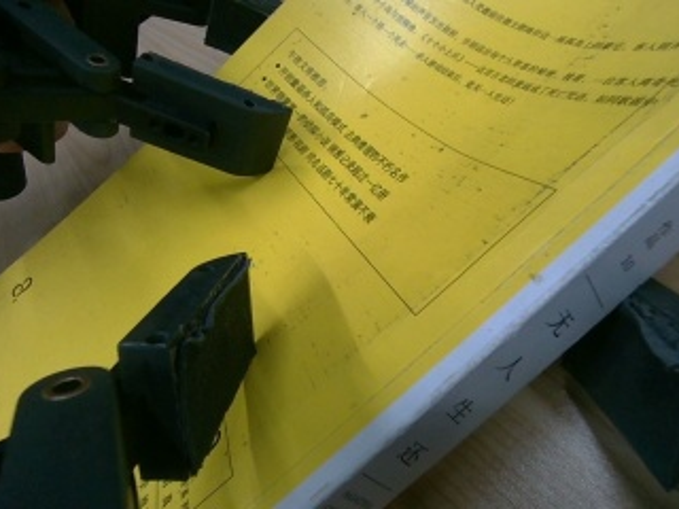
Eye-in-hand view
Q: Estimate, in the real 3D scene, the distance from the cover at (419, 128) to the spot at pixel (47, 253). Measure in mm.
A: 146
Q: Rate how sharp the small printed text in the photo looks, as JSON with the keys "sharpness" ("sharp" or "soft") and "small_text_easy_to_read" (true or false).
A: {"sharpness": "soft", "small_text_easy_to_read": false}
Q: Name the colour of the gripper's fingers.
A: Very dark green, nearly black
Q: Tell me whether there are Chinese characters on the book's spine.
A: Yes, there are.
Q: Kindly provide the distance between the spot at pixel (416, 486) and the spot at pixel (51, 293). Measure in mm.
A: 138
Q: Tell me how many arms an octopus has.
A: An octopus has eight arms.
Q: Of the two, the spot at pixel (346, 329) and the cover at (419, 128), which one is farther back?
A: cover at (419, 128)
Q: Not the pixel distance, the real one: how far is the spot at pixel (304, 444) from the spot at pixel (590, 359) in mm?
A: 53
